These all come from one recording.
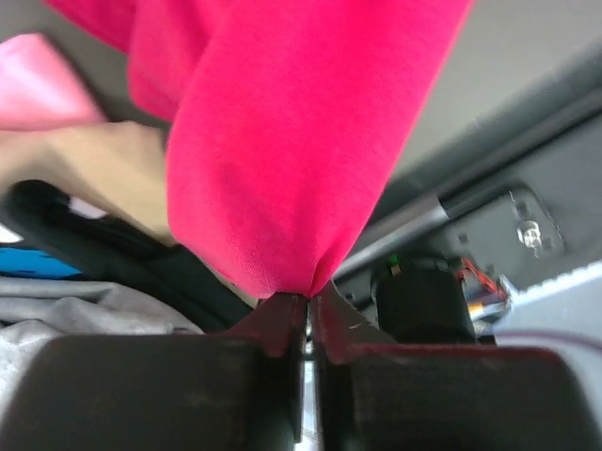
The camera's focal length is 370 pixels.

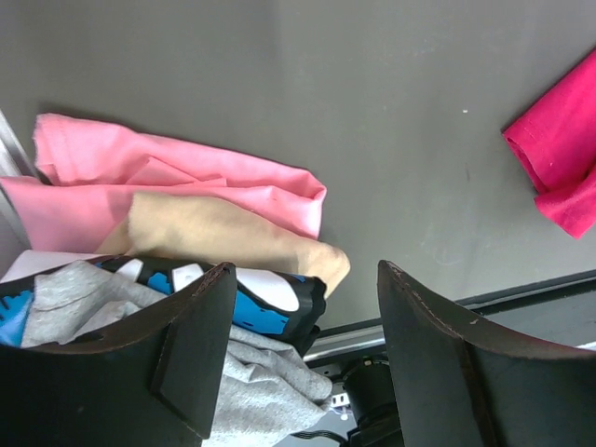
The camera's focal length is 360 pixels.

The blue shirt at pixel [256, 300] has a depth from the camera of 240 millimetres.
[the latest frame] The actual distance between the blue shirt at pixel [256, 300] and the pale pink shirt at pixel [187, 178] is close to 100 millimetres.
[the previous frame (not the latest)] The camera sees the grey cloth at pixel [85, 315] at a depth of 185 millimetres.
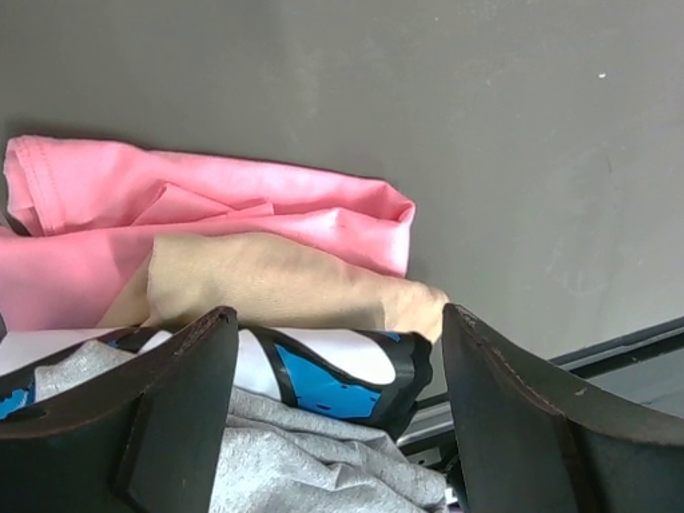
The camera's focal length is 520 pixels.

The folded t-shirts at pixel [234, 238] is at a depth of 232 millimetres.
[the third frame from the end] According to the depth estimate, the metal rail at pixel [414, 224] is 258 millimetres from the camera.
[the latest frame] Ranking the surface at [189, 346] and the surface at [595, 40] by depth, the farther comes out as the surface at [595, 40].
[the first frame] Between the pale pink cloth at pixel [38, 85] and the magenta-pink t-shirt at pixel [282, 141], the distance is 139 millimetres.
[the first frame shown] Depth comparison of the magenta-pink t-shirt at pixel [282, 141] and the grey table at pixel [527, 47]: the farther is the grey table.
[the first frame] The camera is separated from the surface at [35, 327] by 178 millimetres.
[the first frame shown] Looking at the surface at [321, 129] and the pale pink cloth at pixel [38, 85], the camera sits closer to the surface at [321, 129].
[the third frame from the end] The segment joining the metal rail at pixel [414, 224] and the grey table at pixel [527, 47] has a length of 122 millimetres.
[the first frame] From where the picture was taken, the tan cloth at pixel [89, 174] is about 188 millimetres away.
